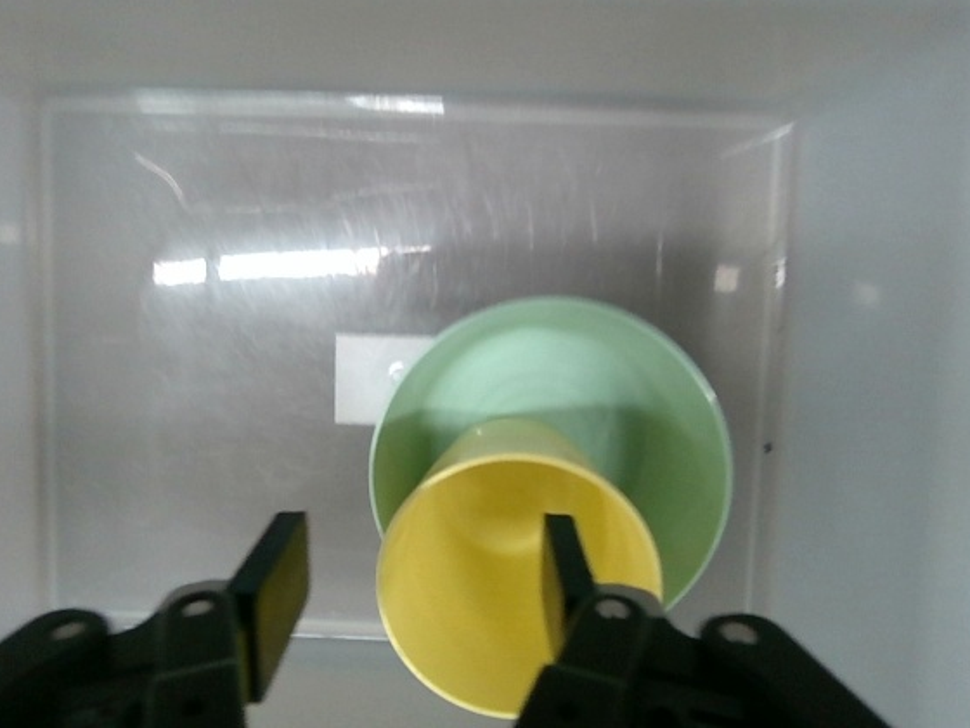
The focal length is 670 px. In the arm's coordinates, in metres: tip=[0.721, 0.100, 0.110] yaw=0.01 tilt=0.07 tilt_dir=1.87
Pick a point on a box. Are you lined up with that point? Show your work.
Box: at (776, 134)
Spot straight below the gripper: (441, 484)
Gap right in the picture ~ 0.128 m
Gap up in the picture ~ 0.128 m
Picture right, in the arm's axes = (cos(yaw), sin(yaw)) = (cos(0.01), sin(0.01)) = (1.000, 0.010)
Picture up, in the arm's axes = (-sin(yaw), cos(yaw)) = (-0.010, 1.000)
Move = gap right * picture right + gap up * picture up = 0.128 * (1.000, 0.010) + 0.128 * (-0.010, 1.000) = (0.127, 0.129) m
Goal = tip + move = (0.721, 0.100) + (0.127, 0.129) = (0.848, 0.229) m
Length of the move = sqrt(0.127**2 + 0.129**2) = 0.181 m
Lined up (within 0.02 m)? 0.181 >= 0.02, so no
